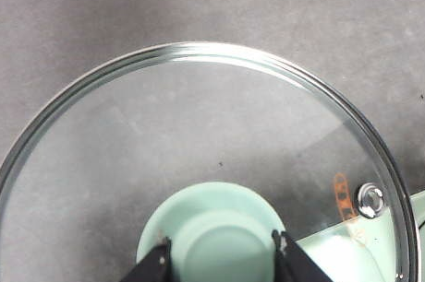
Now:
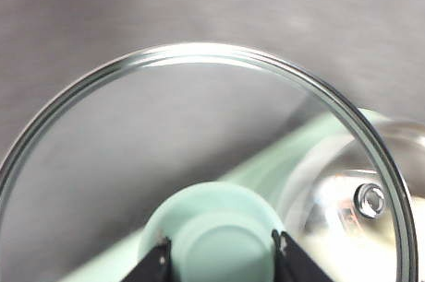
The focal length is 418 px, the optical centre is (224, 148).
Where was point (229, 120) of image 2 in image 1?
hidden
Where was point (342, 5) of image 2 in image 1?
out of view
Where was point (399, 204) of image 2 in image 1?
moved
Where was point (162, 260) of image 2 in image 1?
on the gripper
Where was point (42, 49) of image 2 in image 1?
hidden
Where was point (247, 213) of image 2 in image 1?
moved
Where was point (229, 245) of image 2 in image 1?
moved
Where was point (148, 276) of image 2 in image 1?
on the gripper
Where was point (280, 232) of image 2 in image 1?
on the gripper
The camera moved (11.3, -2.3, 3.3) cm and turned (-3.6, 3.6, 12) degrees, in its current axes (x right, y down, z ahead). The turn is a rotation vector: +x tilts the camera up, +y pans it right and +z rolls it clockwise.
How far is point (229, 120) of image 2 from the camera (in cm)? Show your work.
Same point in image 1: hidden, so can't triangulate
Depth by eye ≈ 38.6 cm
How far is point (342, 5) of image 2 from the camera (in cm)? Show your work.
Same point in image 1: out of view, so can't triangulate
Depth by eye ≈ 42.9 cm
